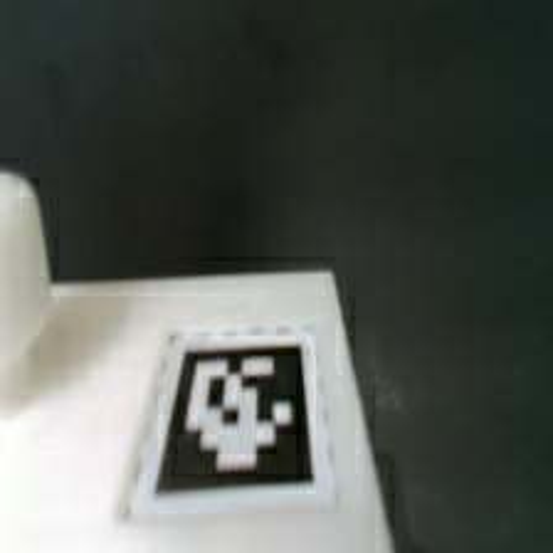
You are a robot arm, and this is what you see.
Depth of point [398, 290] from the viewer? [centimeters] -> 14.1
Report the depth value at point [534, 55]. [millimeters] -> 128
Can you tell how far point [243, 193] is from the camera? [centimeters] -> 12.9
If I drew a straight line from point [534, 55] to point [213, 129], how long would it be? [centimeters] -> 10.6
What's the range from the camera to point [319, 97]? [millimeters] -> 125
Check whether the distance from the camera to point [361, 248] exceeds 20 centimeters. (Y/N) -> N
